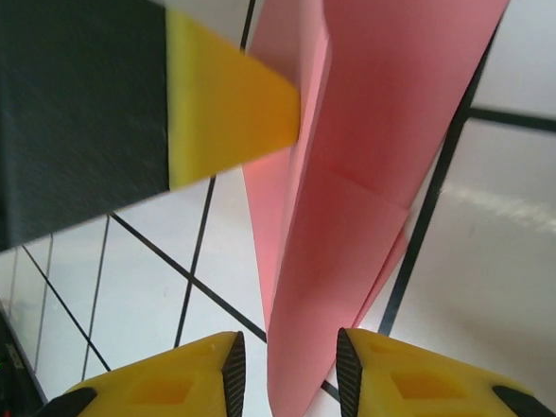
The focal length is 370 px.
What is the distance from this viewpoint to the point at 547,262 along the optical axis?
8.9cm

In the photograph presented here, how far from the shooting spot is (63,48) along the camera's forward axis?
69 mm

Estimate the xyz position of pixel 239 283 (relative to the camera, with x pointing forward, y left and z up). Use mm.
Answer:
(163, 17, -33)

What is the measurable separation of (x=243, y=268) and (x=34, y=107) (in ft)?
0.35

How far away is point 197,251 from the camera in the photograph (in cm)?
18.4

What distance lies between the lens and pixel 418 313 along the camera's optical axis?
0.362 ft

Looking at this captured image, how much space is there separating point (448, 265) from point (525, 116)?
0.142 feet

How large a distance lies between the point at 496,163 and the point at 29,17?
0.11 meters

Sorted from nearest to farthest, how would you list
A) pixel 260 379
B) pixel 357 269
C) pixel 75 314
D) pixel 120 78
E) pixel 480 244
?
pixel 120 78 → pixel 480 244 → pixel 357 269 → pixel 260 379 → pixel 75 314

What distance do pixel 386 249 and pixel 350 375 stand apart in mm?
47

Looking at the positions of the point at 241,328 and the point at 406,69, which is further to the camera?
the point at 241,328

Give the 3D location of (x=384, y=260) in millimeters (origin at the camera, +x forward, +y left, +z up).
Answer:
(117, -34, -16)

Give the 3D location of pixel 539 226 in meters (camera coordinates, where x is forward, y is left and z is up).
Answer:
(0.090, -0.065, -0.004)

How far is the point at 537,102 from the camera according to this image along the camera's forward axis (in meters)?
0.09

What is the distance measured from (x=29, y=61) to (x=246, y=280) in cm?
11.3

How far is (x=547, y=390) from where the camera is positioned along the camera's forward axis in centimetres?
8.9

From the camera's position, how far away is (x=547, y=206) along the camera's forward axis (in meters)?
0.09

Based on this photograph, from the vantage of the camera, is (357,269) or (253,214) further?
(253,214)

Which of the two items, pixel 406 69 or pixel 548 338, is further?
pixel 406 69

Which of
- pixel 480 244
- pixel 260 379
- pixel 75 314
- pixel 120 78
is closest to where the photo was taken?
pixel 120 78

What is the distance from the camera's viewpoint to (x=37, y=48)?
0.07 metres

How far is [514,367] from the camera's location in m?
0.09

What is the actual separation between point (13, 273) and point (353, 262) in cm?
43.0
